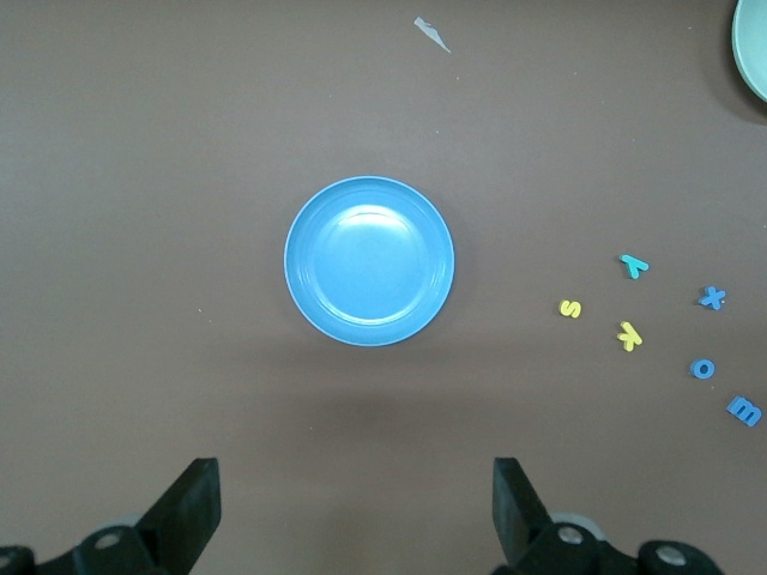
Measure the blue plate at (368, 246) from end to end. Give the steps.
True span: about 19.6 cm
Endpoints: (369, 176), (369, 345)
Apparent span = 345 - 176 = 169 px
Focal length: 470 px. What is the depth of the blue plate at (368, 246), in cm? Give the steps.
Depth = focal length * true span / apparent span = 470 * 19.6 / 169 = 54.5 cm
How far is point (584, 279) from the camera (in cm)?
56.1
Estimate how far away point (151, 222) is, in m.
0.561
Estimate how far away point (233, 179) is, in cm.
55.4
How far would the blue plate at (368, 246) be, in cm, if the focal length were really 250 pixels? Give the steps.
Depth = focal length * true span / apparent span = 250 * 19.6 / 169 = 29.0 cm
